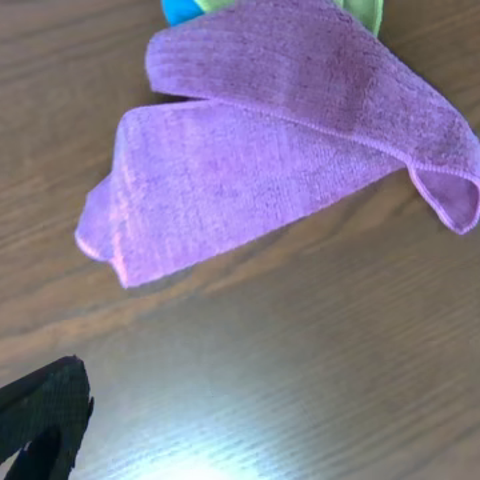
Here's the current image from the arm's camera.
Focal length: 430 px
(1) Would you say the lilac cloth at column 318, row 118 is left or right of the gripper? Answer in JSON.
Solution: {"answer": "right"}
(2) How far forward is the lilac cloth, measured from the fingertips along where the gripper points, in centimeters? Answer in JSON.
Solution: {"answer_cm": 21.1}
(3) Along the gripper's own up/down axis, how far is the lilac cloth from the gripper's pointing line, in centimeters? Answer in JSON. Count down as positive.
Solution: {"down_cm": -2.6}
